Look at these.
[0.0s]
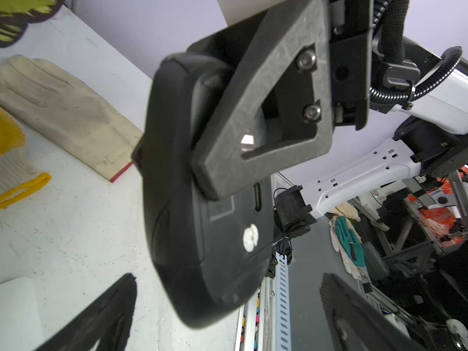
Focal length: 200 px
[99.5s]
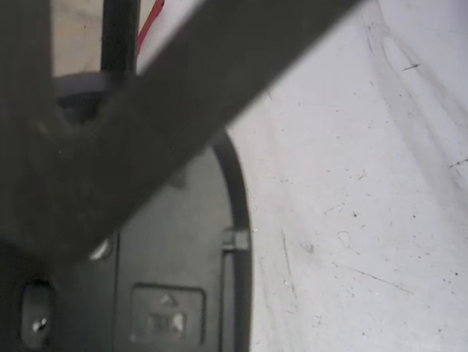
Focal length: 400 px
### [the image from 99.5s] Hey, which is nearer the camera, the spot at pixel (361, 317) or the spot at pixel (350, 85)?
the spot at pixel (361, 317)

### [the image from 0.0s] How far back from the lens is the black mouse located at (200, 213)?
approximately 0.059m

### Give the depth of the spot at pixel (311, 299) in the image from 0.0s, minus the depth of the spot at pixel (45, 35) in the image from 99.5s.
0.453m

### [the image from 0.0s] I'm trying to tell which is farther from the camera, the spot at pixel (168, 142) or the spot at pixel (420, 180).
the spot at pixel (420, 180)

